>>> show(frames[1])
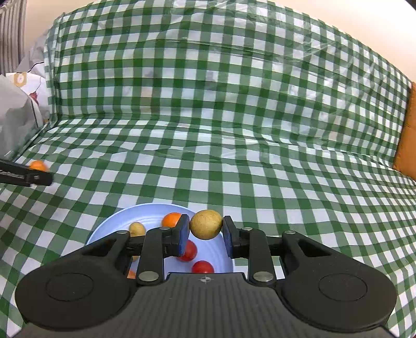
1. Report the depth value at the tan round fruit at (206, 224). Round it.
Around 13cm.
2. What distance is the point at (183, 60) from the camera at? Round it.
Maybe 48cm.
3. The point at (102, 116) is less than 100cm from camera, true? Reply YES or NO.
YES
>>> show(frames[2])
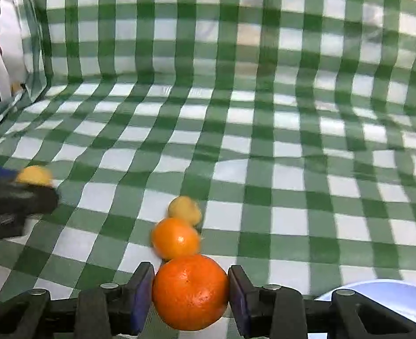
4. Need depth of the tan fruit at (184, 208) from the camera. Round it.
Approximately 29cm.
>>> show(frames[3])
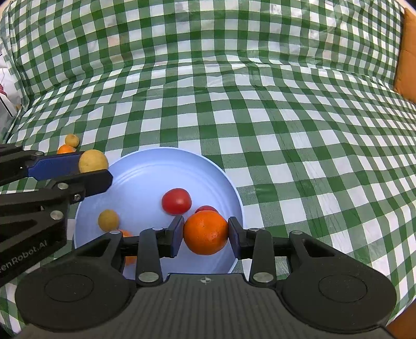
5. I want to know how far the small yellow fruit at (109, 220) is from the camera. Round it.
About 20cm.
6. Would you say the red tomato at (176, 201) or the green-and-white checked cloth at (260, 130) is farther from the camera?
the green-and-white checked cloth
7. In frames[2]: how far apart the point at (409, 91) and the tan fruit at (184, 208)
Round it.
About 42cm apart.
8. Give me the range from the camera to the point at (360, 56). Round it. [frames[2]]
Somewhere near 45cm.
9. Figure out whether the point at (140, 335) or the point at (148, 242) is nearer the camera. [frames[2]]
the point at (140, 335)
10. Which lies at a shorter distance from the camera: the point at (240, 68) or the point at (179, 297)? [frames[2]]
The point at (179, 297) is nearer the lens.
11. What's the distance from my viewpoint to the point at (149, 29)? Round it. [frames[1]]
Maybe 43cm.
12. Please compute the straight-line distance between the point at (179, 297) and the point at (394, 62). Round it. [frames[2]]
Roughly 49cm in a straight line.
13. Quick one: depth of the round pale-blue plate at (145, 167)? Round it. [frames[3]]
Around 26cm.
